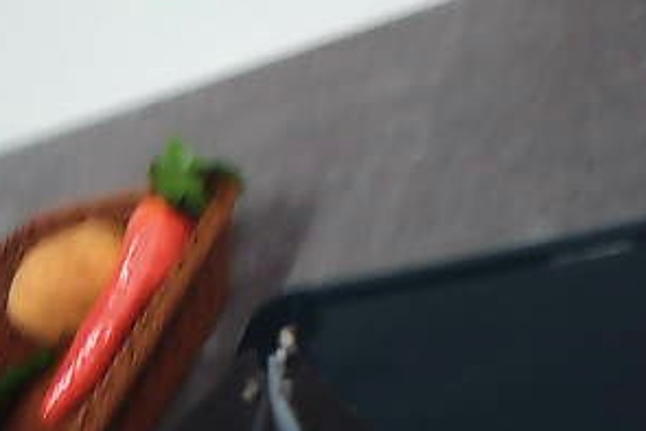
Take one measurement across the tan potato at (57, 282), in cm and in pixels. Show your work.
Actual span ≈ 8.3 cm
Edge pixels: (24, 332), (99, 219)
Span in the image = √((99 − 24)² + (332 − 219)²) = 136 px
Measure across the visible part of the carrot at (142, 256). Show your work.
Actual span ≈ 16.8 cm
Edge pixels: (55, 421), (195, 156)
Span in the image = √((195 − 55)² + (421 − 156)²) = 300 px
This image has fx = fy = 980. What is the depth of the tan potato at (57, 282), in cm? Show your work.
Distance from the camera = focal length × actual span / span in the image = 980 × 8.3 / 136 = 59.8 cm
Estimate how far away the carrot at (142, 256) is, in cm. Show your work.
Distance from the camera = focal length × actual span / span in the image = 980 × 16.8 / 300 = 54.9 cm
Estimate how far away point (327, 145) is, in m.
0.70
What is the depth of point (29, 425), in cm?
57.3
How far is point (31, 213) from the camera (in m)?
0.87
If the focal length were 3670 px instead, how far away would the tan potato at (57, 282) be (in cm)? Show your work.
Distance from the camera = focal length × actual span / span in the image = 3670 × 8.3 / 136 = 224.0 cm
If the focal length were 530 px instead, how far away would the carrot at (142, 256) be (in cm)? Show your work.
Distance from the camera = focal length × actual span / span in the image = 530 × 16.8 / 300 = 29.7 cm
